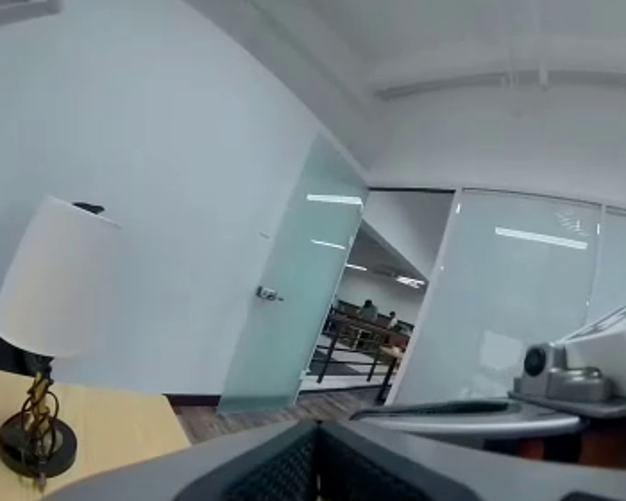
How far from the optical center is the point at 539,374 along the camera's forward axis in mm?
123

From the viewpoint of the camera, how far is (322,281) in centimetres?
235.4

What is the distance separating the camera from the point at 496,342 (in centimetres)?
149.7

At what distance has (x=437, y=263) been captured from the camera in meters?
1.955

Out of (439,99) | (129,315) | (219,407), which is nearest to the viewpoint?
(129,315)

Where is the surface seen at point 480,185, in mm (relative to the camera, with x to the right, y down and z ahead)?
(1305, -542, 1942)

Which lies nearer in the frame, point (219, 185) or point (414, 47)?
point (219, 185)

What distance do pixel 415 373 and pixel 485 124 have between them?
217.5 centimetres

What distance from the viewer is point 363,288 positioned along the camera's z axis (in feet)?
14.221

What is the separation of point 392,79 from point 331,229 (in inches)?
63.39

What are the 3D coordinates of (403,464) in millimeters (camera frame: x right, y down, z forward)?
(27, 61, 61)

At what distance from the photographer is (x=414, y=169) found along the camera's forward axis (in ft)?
7.869

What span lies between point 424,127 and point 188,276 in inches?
97.03

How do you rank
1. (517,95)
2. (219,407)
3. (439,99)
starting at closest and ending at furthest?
(219,407) → (517,95) → (439,99)

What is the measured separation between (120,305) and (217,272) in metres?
0.626

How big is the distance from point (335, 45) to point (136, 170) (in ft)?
6.996

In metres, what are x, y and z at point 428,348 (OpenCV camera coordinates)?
(0.834, 0.683, 1.766)

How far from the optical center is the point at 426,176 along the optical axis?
2.299 metres

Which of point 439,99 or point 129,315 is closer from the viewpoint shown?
point 129,315

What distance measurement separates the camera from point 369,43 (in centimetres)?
226.2

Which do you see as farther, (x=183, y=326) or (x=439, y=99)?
(x=439, y=99)

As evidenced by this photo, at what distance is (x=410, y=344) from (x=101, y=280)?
1971 millimetres

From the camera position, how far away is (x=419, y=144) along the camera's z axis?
8.042ft
